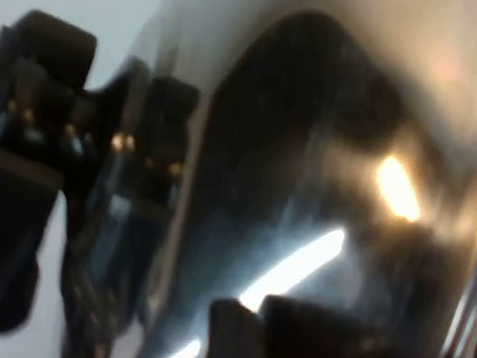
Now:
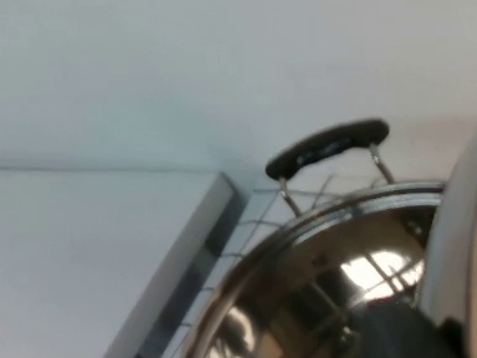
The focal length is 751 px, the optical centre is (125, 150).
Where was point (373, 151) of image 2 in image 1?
out of view
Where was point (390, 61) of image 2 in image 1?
out of view
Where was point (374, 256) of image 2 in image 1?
out of view
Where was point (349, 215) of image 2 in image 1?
out of view
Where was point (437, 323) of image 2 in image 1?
on the gripper
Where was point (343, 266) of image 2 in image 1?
out of view
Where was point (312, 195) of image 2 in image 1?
out of view
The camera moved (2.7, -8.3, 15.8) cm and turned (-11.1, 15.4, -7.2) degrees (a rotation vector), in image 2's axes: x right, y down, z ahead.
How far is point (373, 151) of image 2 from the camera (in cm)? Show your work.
In image 1: out of view, so can't triangulate
Depth ≈ 46.9 cm
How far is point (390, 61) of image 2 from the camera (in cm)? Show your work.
In image 1: out of view, so can't triangulate
Depth ≈ 54.9 cm
